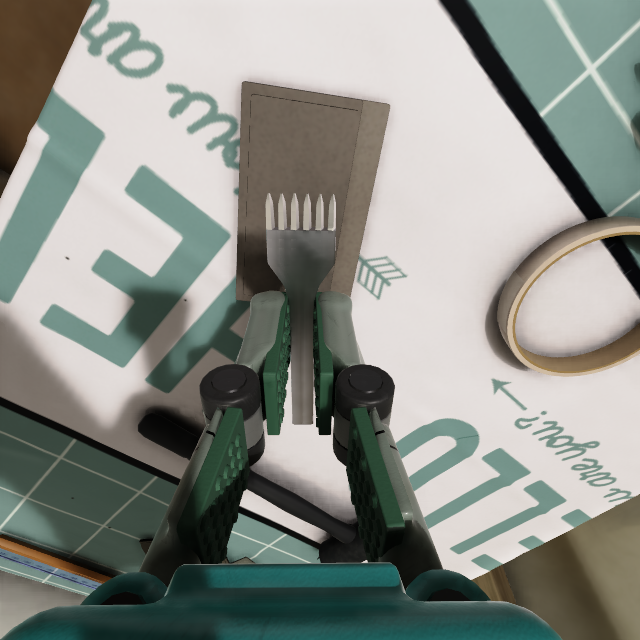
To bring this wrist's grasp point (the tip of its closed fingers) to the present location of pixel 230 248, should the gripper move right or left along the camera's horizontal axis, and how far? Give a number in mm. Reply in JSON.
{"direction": "left", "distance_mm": 34}

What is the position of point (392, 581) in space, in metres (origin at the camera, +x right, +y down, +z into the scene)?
(0.010, 0.036, 0.056)

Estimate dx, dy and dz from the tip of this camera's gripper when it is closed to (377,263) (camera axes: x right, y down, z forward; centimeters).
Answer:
(3.3, -3.5, 5.4)

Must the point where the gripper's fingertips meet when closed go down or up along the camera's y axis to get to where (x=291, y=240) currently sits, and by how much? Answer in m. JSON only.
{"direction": "up", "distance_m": 0.033}

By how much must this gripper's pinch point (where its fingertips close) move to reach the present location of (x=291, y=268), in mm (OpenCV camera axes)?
(-3, -25, -4)

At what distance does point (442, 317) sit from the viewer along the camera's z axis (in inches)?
8.18

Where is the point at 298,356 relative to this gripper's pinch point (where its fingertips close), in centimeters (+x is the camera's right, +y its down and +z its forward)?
(-0.2, 0.6, 1.6)

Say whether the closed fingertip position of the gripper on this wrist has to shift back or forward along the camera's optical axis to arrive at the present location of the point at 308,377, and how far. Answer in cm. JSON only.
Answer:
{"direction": "forward", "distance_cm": 2.2}

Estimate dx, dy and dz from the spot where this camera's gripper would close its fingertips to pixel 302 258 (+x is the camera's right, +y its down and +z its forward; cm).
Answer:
(0.1, -2.8, -0.6)

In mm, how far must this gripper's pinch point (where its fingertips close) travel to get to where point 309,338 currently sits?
12

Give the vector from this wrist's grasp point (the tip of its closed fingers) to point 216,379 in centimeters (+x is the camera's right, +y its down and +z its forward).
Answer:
(-1.9, 0.7, -3.5)

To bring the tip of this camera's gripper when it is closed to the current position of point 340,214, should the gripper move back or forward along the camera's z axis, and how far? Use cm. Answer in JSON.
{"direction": "forward", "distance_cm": 3.7}

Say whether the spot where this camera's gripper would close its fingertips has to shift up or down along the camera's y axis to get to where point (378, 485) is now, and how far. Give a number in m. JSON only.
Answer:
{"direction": "down", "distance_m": 0.024}

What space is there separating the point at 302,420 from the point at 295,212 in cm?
8.9

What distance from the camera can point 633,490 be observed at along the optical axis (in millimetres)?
295

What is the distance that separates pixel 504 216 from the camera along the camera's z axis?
0.18 metres

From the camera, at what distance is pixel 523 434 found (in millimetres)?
258

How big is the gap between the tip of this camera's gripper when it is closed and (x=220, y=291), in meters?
0.08
